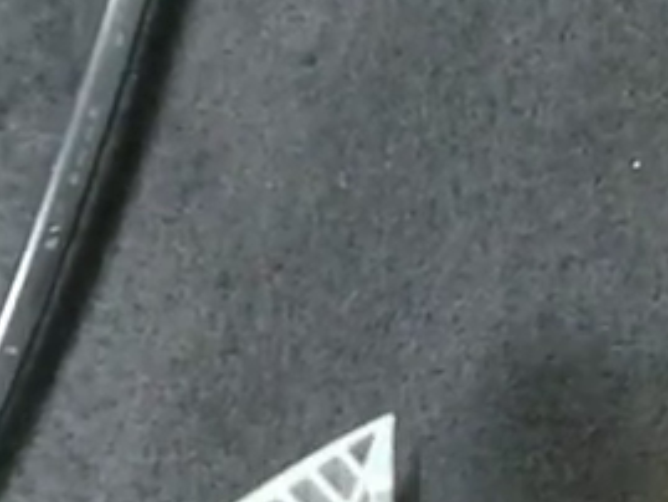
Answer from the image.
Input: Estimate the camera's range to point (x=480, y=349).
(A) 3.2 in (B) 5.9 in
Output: B
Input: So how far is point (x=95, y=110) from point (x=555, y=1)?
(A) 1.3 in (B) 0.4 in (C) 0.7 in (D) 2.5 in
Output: D
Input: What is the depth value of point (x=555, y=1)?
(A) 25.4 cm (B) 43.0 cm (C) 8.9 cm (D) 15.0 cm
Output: D
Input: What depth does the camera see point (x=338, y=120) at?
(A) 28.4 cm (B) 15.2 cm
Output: B
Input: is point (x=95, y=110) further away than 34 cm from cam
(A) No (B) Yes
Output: A
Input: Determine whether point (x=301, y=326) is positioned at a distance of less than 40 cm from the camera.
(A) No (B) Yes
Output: B
